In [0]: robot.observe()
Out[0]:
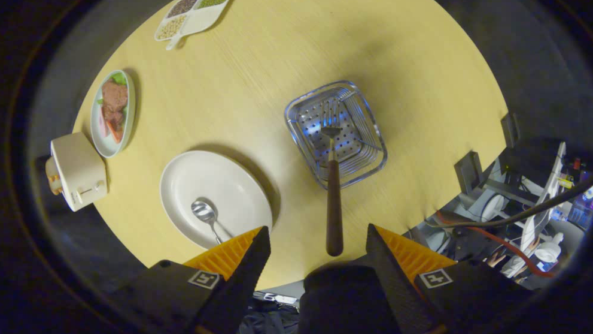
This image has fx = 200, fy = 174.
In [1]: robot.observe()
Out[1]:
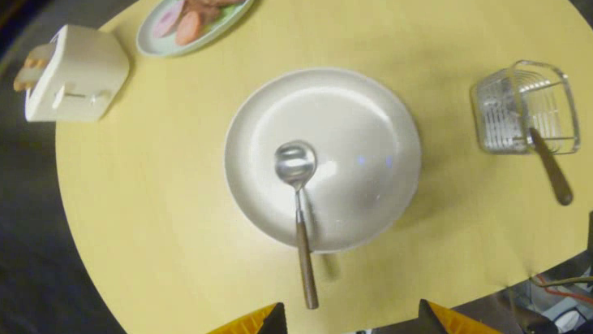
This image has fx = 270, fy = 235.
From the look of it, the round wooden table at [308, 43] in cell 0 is 245 mm from the camera.
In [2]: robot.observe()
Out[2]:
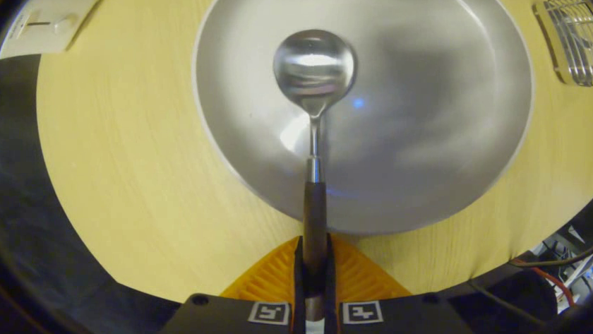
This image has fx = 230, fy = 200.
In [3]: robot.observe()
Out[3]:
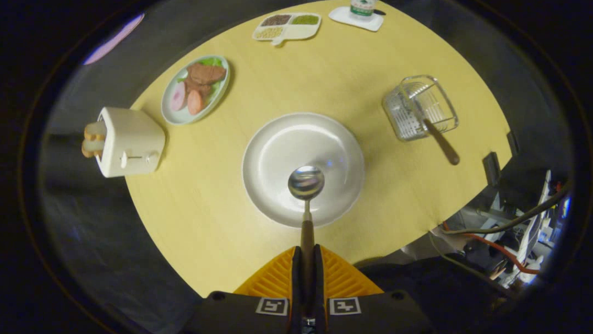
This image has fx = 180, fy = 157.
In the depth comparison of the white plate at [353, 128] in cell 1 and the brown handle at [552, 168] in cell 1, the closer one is the brown handle.
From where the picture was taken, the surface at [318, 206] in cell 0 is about 298 mm away.
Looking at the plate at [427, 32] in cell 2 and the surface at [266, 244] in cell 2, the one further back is the surface at [266, 244] in cell 2.
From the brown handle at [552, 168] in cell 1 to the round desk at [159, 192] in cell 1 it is 445 mm.
